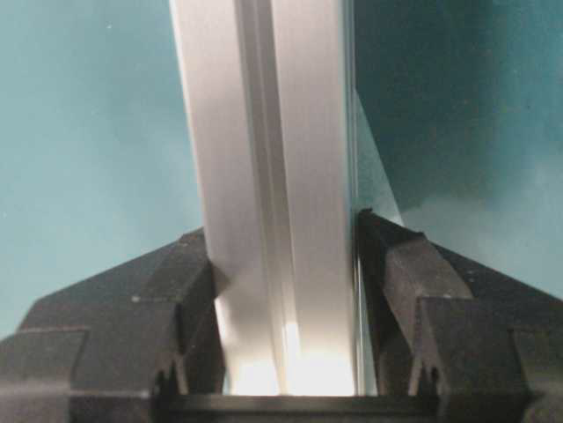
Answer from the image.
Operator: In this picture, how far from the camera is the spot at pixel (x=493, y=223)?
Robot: 17.0 cm
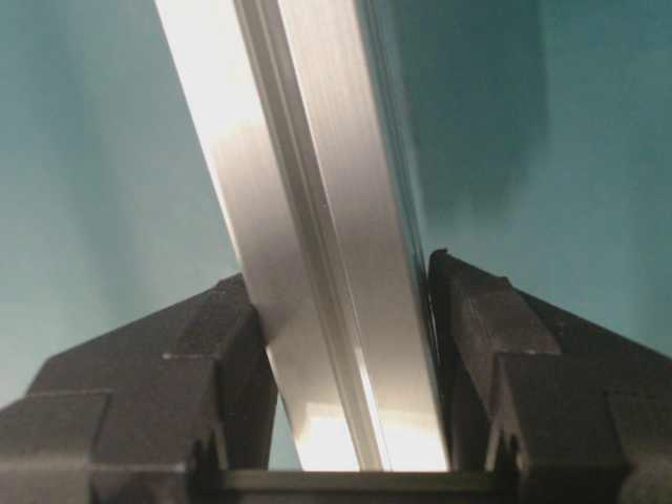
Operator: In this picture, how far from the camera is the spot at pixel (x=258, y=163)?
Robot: 11.2 cm
